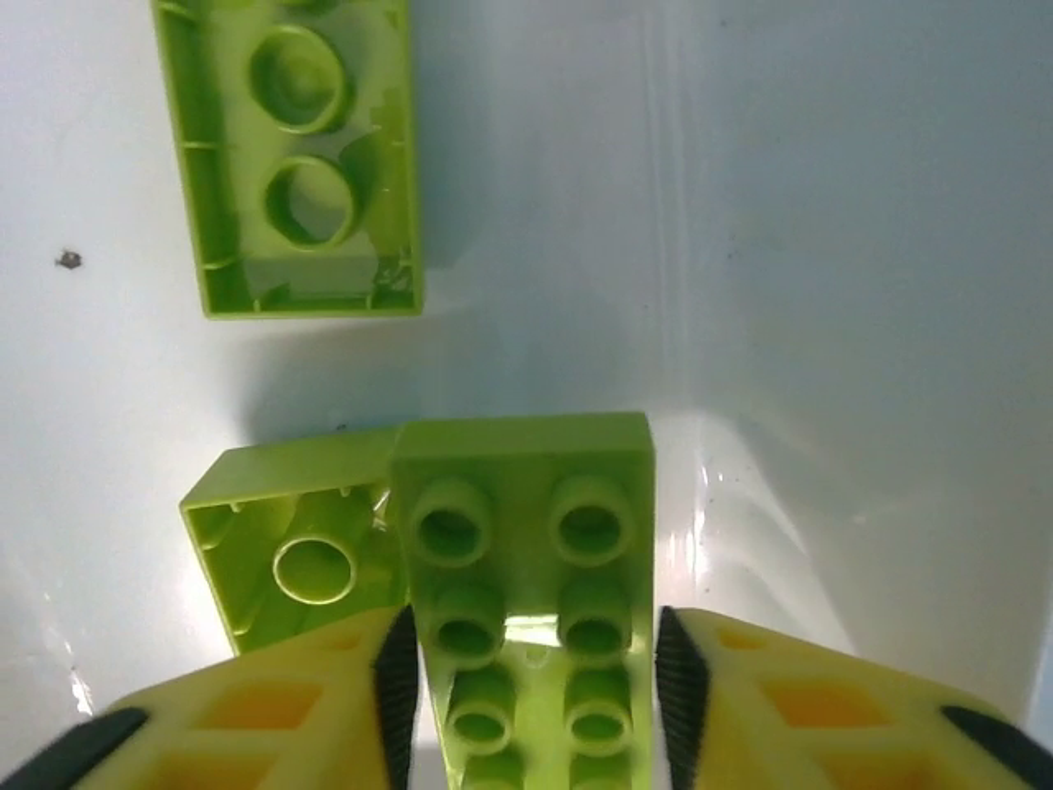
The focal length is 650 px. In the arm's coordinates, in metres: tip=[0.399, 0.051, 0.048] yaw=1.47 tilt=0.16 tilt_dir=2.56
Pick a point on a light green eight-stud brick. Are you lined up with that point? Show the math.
Light green eight-stud brick: pixel (524, 545)
Going straight down, the gripper lands at: (538, 640)
Error right in the picture ≈ -0.003 m
Error up in the picture ≈ 0.018 m
Picture right, in the arm's axes = (cos(yaw), sin(yaw)) = (cos(1.47), sin(1.47)) = (0.101, 0.995)
Picture up, in the arm's axes = (-sin(yaw), cos(yaw)) = (-0.995, 0.101)
Move = error right · picture right + error up · picture up = -0.003 · (0.101, 0.995) + 0.018 · (-0.995, 0.101) = (-0.018, -0.001) m
New position = tip + move = (0.399, 0.051) + (-0.018, -0.001) = (0.381, 0.050) m
Distance to move = √((-0.018)² + (-0.001)²) = 0.018 m
Lined up (within 0.02 m)? 0.018 < 0.02, so yes
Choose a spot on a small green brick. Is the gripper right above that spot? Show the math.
Small green brick: pixel (288, 562)
Going straight down, the gripper lands at: (538, 640)
Error right in the picture ≈ -0.039 m
Error up in the picture ≈ 0.007 m
Picture right, in the arm's axes = (cos(yaw), sin(yaw)) = (cos(1.47), sin(1.47)) = (0.101, 0.995)
Picture up, in the arm's axes = (-sin(yaw), cos(yaw)) = (-0.995, 0.101)
Move = error right · picture right + error up · picture up = -0.039 · (0.101, 0.995) + 0.007 · (-0.995, 0.101) = (-0.011, -0.038) m
New position = tip + move = (0.399, 0.051) + (-0.011, -0.038) = (0.388, 0.013) m
Distance to move = √((-0.011)² + (-0.038)²) = 0.040 m
Lined up (within 0.02 m)? 0.040 ≥ 0.02, so no
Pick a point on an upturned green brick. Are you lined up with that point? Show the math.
Upturned green brick: pixel (298, 157)
Going straight down, the gripper lands at: (538, 640)
Error right in the picture ≈ -0.031 m
Error up in the picture ≈ 0.067 m
Picture right, in the arm's axes = (cos(yaw), sin(yaw)) = (cos(1.47), sin(1.47)) = (0.101, 0.995)
Picture up, in the arm's axes = (-sin(yaw), cos(yaw)) = (-0.995, 0.101)
Move = error right · picture right + error up · picture up = -0.031 · (0.101, 0.995) + 0.067 · (-0.995, 0.101) = (-0.070, -0.024) m
New position = tip + move = (0.399, 0.051) + (-0.070, -0.024) = (0.329, 0.027) m
Distance to move = √((-0.070)² + (-0.024)²) = 0.074 m
Lined up (within 0.02 m)? 0.074 ≥ 0.02, so no
